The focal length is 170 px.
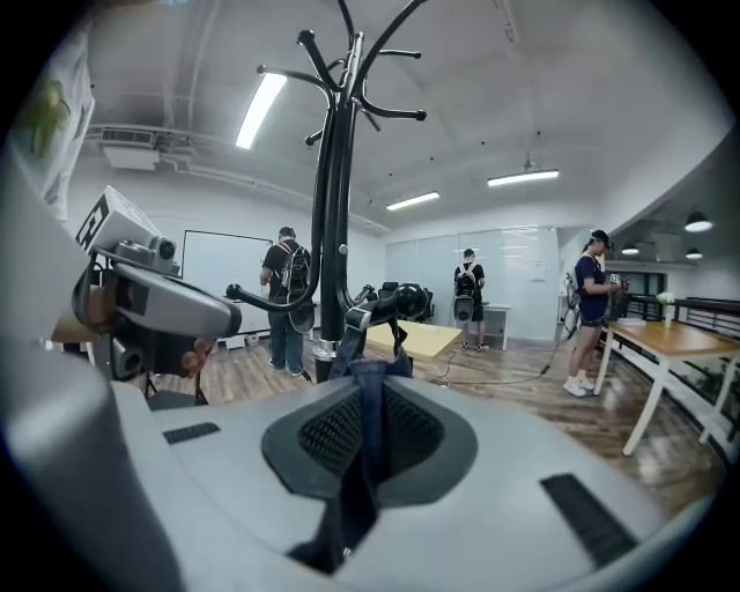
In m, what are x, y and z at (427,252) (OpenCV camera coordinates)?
(1.378, -0.991, 4.294)

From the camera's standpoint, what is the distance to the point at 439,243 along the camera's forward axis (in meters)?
4.090

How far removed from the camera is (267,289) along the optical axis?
237.0 centimetres

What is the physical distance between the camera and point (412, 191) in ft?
13.415

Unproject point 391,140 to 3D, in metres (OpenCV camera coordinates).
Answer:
(0.332, -2.769, 2.604)

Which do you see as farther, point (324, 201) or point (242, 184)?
point (242, 184)

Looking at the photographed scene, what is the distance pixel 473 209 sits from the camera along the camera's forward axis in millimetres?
3562

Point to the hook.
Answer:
[389,310]

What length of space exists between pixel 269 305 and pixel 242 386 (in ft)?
7.132

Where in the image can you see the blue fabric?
(371,434)

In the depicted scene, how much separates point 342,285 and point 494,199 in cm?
462.3

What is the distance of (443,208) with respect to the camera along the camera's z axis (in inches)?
158.93

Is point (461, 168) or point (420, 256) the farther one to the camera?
point (420, 256)

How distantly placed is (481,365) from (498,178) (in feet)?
9.662

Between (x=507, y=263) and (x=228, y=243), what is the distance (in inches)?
197.12

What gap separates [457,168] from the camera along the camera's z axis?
3014 millimetres

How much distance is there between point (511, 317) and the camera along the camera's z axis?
9.859 ft

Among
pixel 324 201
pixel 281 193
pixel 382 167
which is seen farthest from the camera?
pixel 382 167

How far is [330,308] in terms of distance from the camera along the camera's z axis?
0.672 ft
